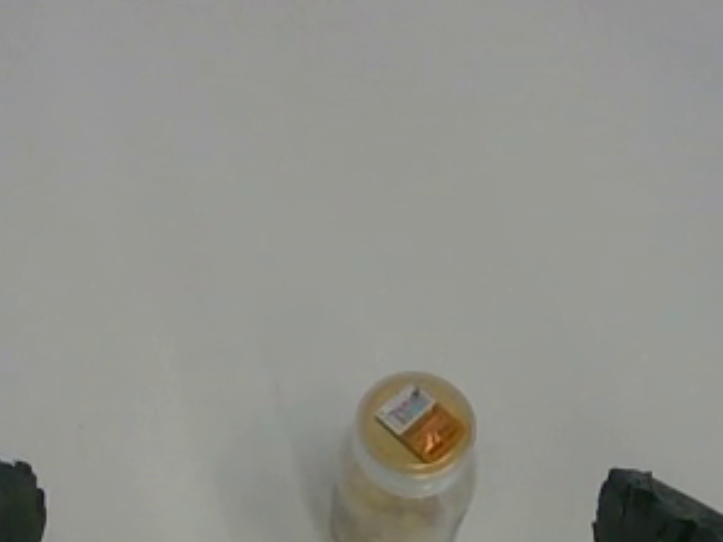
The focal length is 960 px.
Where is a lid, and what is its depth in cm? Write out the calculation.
Location: (414, 413)
Endpoints: (357, 424), (475, 424)
Apparent span = 475 - 357 = 118 px
True span: about 3.8 cm
Depth = focal length * true span / apparent span = 960 * 3.8 / 118 = 30.9 cm
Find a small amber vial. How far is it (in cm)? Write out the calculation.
Location: (409, 462)
Endpoints: (342, 465), (471, 491)
Apparent span = sqrt((471 - 342)^2 + (491 - 465)^2) = 132 px
True span: about 4.5 cm
Depth = focal length * true span / apparent span = 960 * 4.5 / 132 = 32.7 cm
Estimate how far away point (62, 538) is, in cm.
38.4
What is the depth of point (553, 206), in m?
0.48
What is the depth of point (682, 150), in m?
0.51
